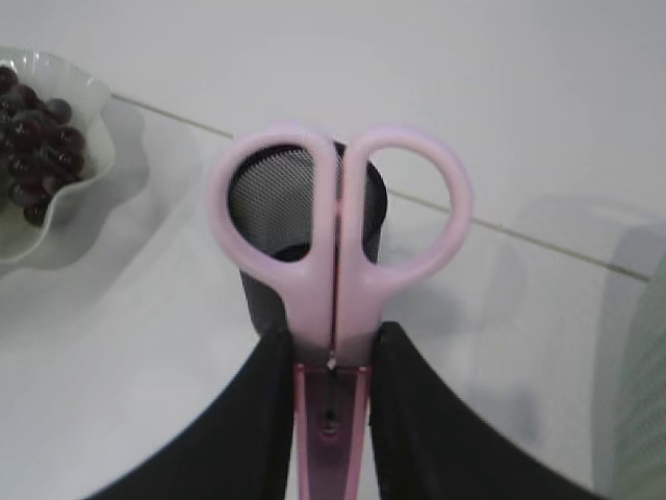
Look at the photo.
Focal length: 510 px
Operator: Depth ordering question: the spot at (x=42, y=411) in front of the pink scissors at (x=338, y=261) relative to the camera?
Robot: no
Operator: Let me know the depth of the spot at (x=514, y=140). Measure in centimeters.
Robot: 42.7cm
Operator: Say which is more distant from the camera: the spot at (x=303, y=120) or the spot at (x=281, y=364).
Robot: the spot at (x=303, y=120)
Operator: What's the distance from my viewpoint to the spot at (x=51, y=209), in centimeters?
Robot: 31.1cm
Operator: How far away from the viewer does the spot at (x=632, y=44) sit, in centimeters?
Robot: 50.7cm
